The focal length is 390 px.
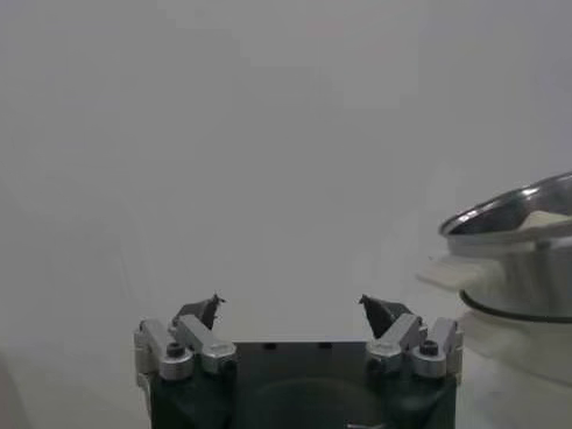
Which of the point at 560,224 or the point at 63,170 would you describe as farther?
the point at 63,170

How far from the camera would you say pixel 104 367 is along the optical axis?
1.727 ft

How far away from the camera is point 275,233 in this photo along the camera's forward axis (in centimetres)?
57.2

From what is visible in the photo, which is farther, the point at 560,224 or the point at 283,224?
the point at 283,224

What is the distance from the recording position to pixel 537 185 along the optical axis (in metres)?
0.464

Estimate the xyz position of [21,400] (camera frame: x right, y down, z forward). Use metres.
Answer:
(-0.368, 0.258, 0.509)

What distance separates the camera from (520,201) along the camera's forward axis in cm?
45.9

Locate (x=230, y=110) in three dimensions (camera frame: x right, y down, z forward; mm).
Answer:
(-81, -149, 549)

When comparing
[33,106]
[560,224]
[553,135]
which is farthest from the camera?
[553,135]

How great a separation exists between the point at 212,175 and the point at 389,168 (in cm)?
27.3

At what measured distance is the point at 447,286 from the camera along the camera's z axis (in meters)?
0.328

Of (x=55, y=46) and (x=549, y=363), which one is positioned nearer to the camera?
(x=549, y=363)

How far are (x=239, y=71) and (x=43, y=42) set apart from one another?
263 millimetres

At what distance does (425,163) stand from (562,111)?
0.858 ft

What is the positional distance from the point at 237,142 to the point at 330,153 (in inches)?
5.55

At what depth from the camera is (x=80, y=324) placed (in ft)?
1.702

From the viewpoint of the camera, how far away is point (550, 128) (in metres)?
0.662

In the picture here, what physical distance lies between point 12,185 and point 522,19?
2.700 ft

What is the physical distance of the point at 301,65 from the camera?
56.9cm

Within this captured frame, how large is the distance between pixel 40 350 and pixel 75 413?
10.3 centimetres

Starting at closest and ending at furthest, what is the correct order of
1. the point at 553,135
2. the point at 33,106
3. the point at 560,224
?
the point at 560,224
the point at 33,106
the point at 553,135

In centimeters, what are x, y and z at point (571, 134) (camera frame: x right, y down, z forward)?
(48.3, -13.5, 67.1)

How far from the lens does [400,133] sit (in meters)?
0.609
